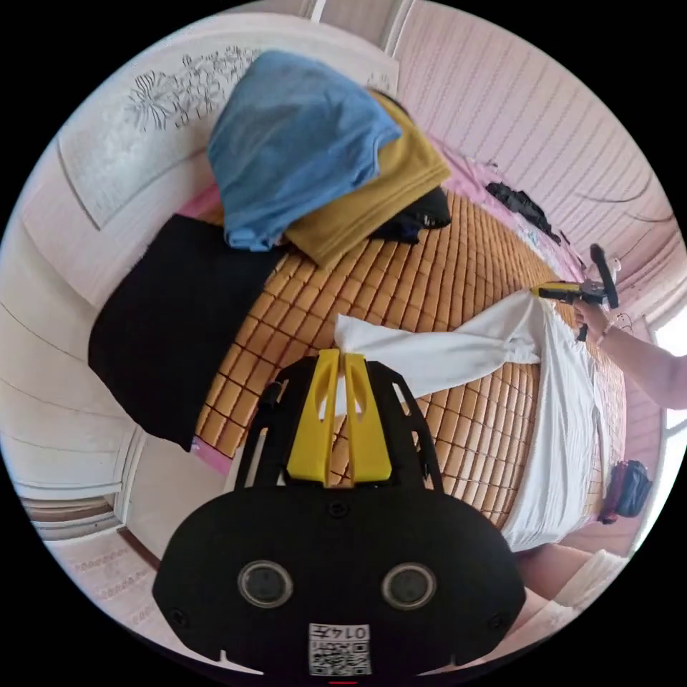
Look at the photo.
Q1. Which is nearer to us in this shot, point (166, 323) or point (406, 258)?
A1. point (166, 323)

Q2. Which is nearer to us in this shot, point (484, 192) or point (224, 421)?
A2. point (224, 421)

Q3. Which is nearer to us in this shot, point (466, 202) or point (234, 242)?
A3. point (234, 242)

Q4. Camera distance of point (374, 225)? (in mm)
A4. 268 millimetres

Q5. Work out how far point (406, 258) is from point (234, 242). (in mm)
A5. 337 millimetres

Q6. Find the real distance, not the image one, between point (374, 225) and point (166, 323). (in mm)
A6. 367 millimetres

